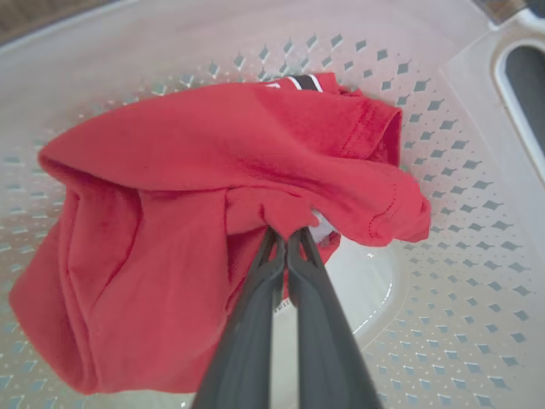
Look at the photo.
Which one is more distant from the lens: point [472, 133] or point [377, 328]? I'd go with point [377, 328].
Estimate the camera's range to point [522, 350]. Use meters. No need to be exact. 0.12 m, roughly.
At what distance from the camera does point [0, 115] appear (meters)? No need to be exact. It's roughly 0.10 m from the lens.
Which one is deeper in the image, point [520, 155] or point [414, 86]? Looks like point [414, 86].
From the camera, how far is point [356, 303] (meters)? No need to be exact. I'd estimate 0.21 m.
